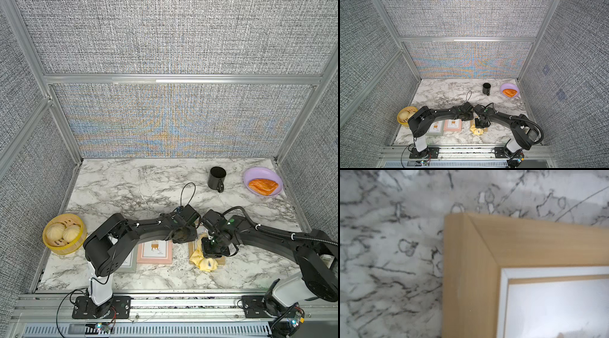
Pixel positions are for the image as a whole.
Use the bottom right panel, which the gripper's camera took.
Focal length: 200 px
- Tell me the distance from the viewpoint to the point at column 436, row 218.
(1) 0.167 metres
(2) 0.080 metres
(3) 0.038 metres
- (2) 0.080 metres
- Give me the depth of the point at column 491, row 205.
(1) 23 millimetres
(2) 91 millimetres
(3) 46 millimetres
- (2) 91 millimetres
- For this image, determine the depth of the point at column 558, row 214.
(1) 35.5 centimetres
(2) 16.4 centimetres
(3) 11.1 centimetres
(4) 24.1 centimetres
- (3) 11.1 centimetres
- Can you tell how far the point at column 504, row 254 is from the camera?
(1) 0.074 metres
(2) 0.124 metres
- (1) 0.074 metres
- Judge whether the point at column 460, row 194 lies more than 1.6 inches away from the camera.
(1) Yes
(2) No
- (1) Yes
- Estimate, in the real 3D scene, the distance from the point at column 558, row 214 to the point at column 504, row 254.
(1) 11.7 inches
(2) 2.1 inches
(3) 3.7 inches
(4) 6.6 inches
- (2) 2.1 inches
